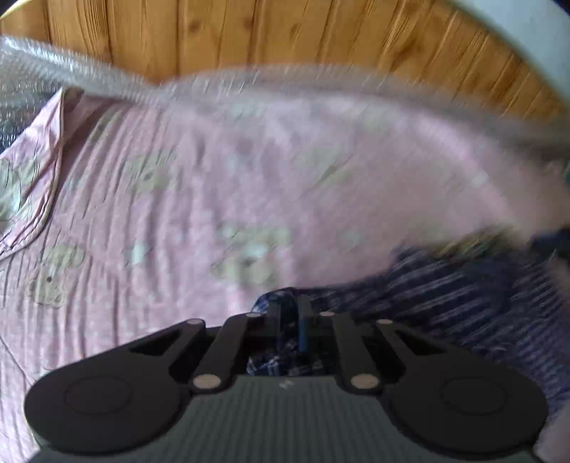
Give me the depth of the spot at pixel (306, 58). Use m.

about 0.278 meters

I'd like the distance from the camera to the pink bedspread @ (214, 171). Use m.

about 0.230 meters

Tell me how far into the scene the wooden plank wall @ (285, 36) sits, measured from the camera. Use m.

about 0.247 meters

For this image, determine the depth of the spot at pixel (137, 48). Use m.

about 0.210 meters

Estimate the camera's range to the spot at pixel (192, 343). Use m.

about 0.079 meters

